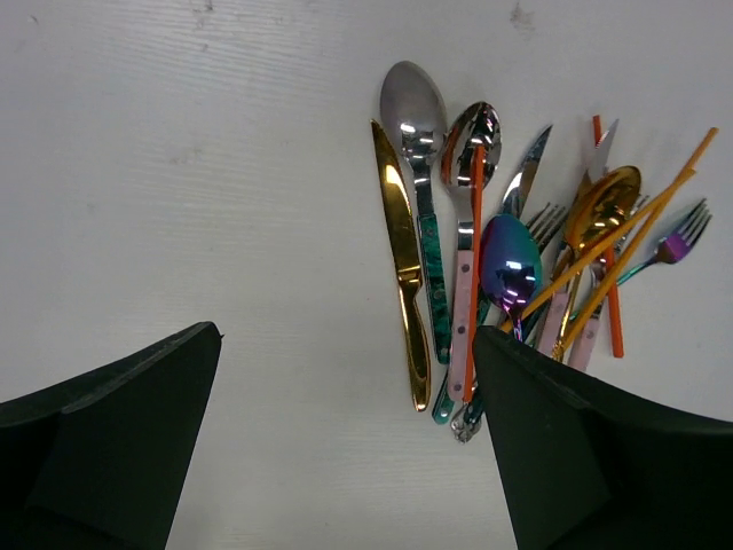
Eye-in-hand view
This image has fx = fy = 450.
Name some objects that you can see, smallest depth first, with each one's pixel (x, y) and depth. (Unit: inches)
- gold spoon: [609, 203]; 10.6 in
- silver spoon with pink handle: [479, 125]; 10.9 in
- silver spoon with green handle: [412, 111]; 11.1 in
- orange stick: [478, 163]; 11.3 in
- gold knife: [397, 211]; 11.9 in
- silver knife: [515, 196]; 12.2 in
- silver knife: [559, 306]; 12.7 in
- orange stick: [614, 312]; 13.4 in
- silver fork: [580, 356]; 13.8 in
- silver fork: [466, 422]; 14.1 in

